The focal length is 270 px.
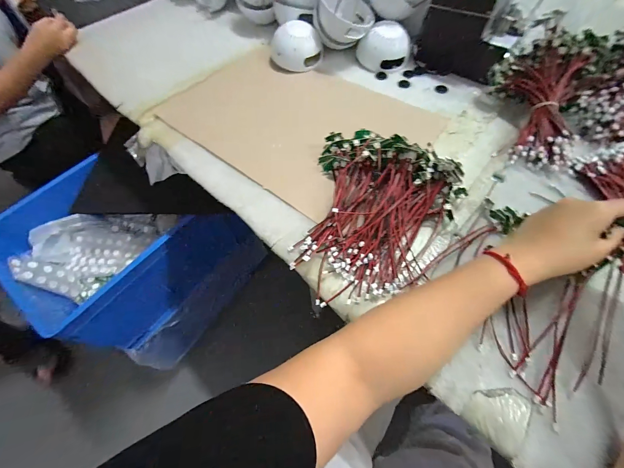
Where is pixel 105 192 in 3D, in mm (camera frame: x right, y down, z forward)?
(-649, -130, 859)

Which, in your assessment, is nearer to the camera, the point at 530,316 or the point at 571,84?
the point at 530,316

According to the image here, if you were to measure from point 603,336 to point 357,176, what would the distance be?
13.53 inches

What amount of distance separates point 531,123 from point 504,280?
32.7cm

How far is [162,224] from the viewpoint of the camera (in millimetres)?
862

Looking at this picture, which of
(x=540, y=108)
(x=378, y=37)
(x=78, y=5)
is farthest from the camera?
(x=78, y=5)

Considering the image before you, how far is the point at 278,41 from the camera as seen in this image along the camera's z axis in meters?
0.573

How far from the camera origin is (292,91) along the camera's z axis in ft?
1.912

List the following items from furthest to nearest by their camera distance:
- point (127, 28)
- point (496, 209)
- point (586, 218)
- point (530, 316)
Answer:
point (127, 28)
point (496, 209)
point (530, 316)
point (586, 218)

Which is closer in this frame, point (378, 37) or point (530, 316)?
point (530, 316)

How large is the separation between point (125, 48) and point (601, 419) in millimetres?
1036

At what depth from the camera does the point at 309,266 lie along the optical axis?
0.386 m

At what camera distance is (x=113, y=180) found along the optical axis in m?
0.867

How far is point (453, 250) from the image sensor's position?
39.2 cm

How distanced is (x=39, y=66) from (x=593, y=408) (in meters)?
1.161

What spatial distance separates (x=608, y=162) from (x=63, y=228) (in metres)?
1.232

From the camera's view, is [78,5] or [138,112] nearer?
[138,112]

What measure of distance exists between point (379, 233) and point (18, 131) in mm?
1028

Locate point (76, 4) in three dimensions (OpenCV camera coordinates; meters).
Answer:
(-0.655, -0.639, 0.761)

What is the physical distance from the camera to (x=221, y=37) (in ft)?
2.208

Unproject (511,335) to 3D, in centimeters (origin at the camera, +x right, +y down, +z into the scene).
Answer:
(24.4, 12.4, 33.5)

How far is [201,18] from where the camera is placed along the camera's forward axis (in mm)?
711

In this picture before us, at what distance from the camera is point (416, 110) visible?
0.499 m
